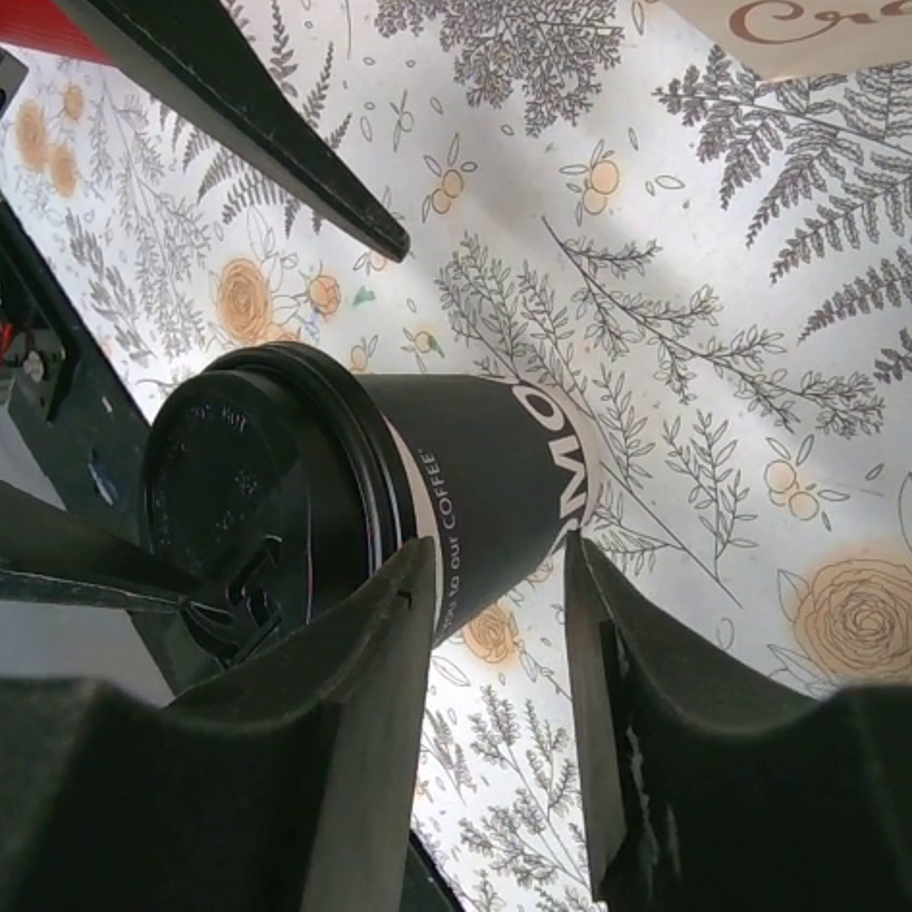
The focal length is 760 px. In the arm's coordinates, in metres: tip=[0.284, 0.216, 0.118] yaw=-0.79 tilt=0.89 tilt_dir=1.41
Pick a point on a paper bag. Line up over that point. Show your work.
Paper bag: at (781, 29)
Going straight down, the gripper lands at: (702, 467)
Error right in the image ≈ 0.032 m
Error up in the image ≈ 0.103 m
Image right, in the arm's axes = (cos(yaw), sin(yaw)) = (cos(-0.79), sin(-0.79)) = (0.704, -0.710)
Image up, in the arm's axes = (-sin(yaw), cos(yaw)) = (0.710, 0.704)
Move = error right × image right + error up × image up = 0.032 × (0.704, -0.710) + 0.103 × (0.710, 0.704) = (0.096, 0.050) m
Goal = tip + move = (0.284, 0.216) + (0.096, 0.050) = (0.380, 0.266) m
Distance to move = √(0.096² + 0.050²) = 0.108 m
Lined up before moving (within 0.02 m)? 0.108 ≥ 0.02, so no
